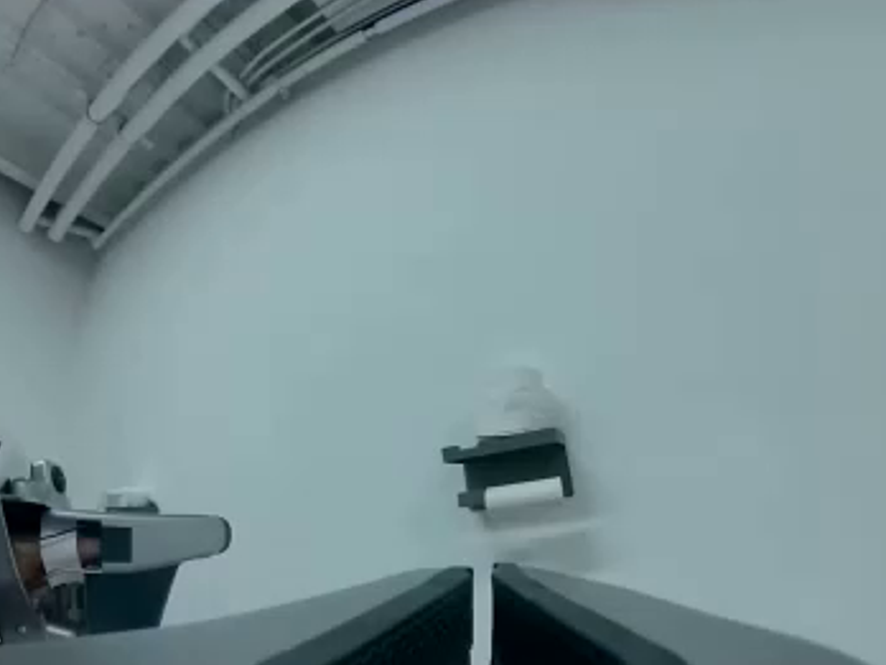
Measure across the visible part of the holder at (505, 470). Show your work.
Real size ≈ 16.8 cm
Opposite edges: (463, 476), (568, 458)
Size in the image = √((568 − 463)² + (476 − 458)²) = 107 px
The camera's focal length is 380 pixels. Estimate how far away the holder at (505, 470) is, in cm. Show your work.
Distance = focal length × real size / size in the image = 380 × 16.8 / 107 = 59.7 cm
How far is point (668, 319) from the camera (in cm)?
56.4
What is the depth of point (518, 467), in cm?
57.9
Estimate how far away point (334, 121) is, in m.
1.01
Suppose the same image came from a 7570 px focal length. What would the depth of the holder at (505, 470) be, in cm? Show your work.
Distance = focal length × real size / size in the image = 7570 × 16.8 / 107 = 1188.6 cm
